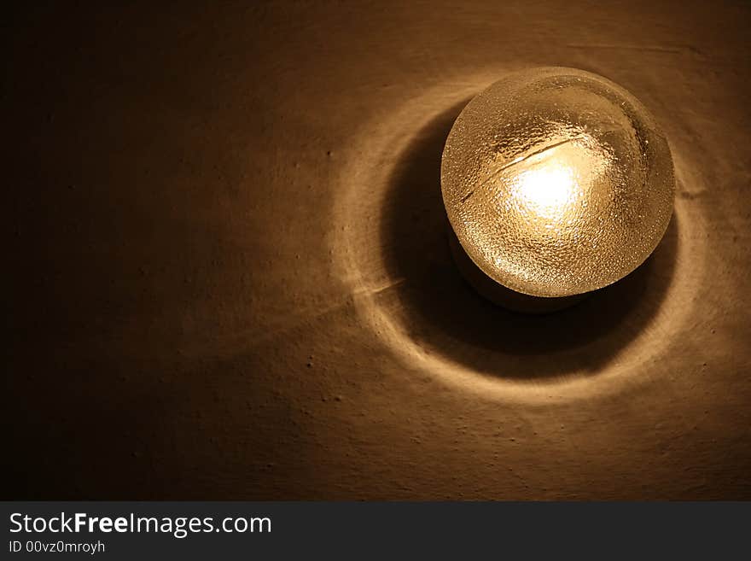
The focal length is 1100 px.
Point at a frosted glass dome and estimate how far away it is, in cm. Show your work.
Position in the image: (557, 182)
Edge pixels: (450, 134), (665, 230)
Apparent size = sqrt((665 - 450)^2 + (230 - 134)^2) = 235 px
Actual size: about 17.5 cm
Distance = focal length * actual size / apparent size = 1100 * 17.5 / 235 = 81.9 cm
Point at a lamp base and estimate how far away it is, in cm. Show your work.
Position in the image: (501, 289)
Edge pixels: (451, 255), (559, 310)
Apparent size = sqrt((559 - 451)^2 + (310 - 255)^2) = 121 px
Actual size: about 10.3 cm
Distance = focal length * actual size / apparent size = 1100 * 10.3 / 121 = 93.6 cm
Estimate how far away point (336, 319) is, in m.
0.93
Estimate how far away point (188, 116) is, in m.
0.93
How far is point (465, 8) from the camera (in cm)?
94.0
